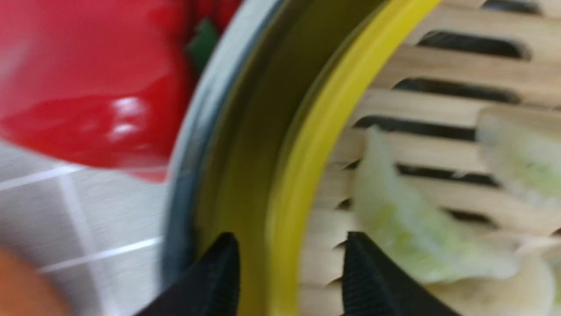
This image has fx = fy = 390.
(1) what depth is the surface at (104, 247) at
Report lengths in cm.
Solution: 15.2 cm
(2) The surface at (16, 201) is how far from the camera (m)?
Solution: 0.149 m
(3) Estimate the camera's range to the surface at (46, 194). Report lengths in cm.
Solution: 14.9 cm
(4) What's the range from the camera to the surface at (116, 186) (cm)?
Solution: 15.0 cm
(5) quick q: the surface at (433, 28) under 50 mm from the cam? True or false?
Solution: False
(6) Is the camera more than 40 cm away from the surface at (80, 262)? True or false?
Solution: False
